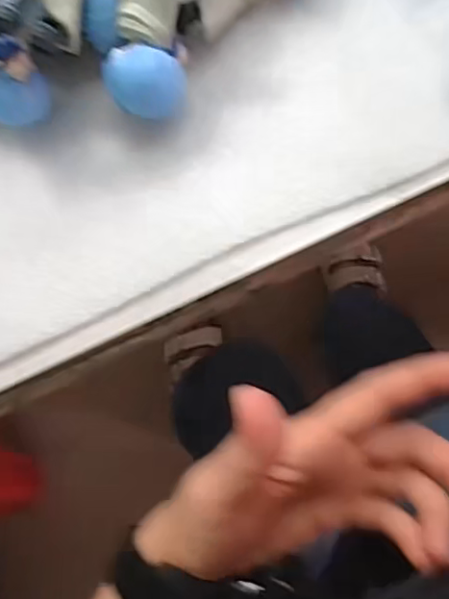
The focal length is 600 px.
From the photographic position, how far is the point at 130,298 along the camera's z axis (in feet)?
0.780

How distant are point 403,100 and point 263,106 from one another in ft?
0.179

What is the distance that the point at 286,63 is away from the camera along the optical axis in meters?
0.254

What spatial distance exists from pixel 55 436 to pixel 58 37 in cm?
91.0

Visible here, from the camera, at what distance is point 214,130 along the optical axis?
0.252 m

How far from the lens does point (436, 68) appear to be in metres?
0.246

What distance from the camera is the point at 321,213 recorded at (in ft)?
0.781

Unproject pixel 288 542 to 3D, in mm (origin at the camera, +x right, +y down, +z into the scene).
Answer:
(29, 111, 261)

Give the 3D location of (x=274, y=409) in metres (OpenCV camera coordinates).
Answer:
(0.017, 0.037, 0.196)

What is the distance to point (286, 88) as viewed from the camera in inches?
9.92

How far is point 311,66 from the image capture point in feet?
0.831

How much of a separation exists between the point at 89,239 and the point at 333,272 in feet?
2.387

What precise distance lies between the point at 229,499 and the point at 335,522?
0.081m

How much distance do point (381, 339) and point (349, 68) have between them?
20.24 inches

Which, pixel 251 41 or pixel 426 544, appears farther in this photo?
pixel 251 41

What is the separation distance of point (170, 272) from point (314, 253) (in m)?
0.058

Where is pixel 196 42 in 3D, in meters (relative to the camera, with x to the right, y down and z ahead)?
(-0.010, -0.101, 0.261)

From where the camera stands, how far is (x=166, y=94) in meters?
0.242

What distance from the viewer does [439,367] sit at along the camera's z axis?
22.6 cm
